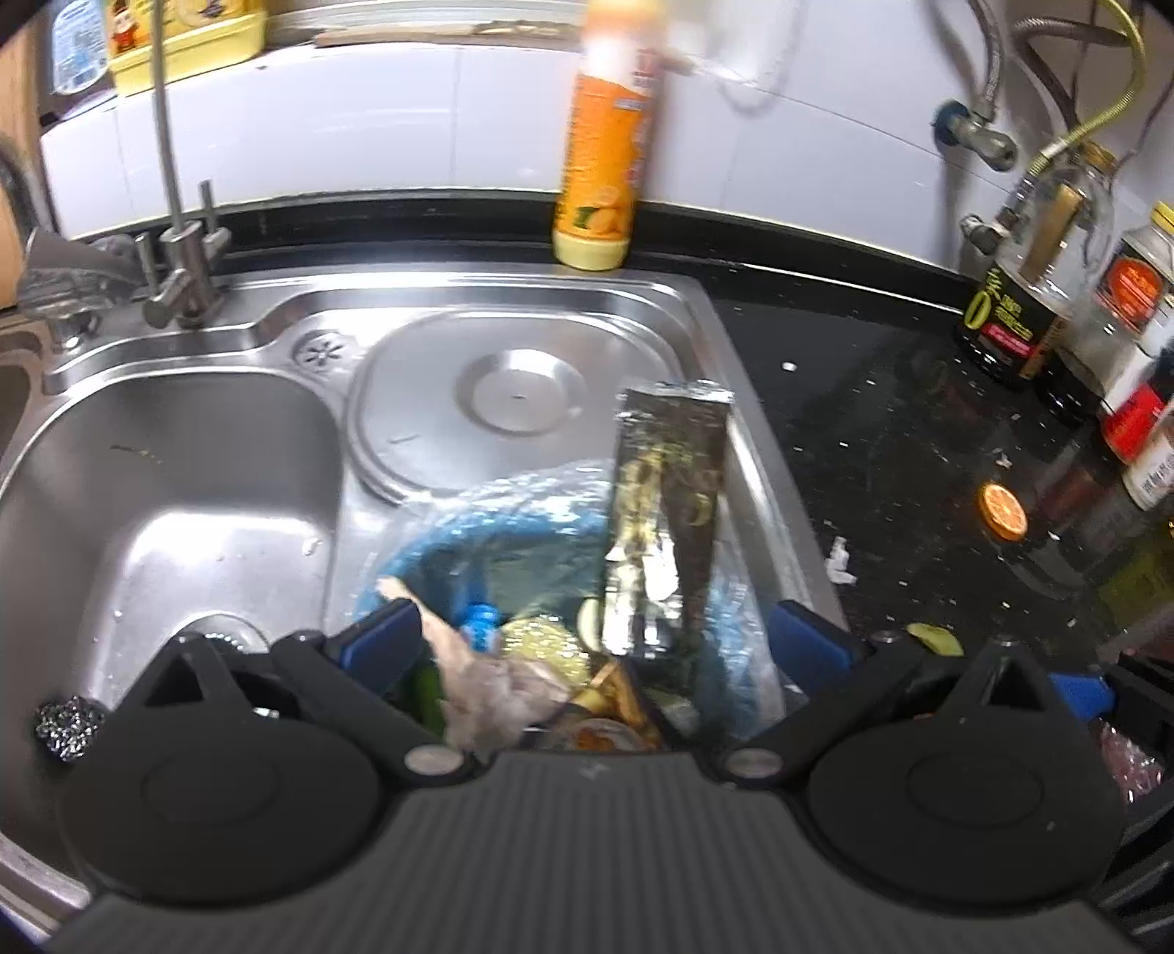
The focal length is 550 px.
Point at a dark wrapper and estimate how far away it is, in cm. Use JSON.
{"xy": [670, 455], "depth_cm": 24.8}
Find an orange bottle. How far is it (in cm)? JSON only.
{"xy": [617, 81], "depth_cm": 28.5}
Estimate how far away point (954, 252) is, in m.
0.46
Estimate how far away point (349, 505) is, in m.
0.25
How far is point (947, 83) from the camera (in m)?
0.31
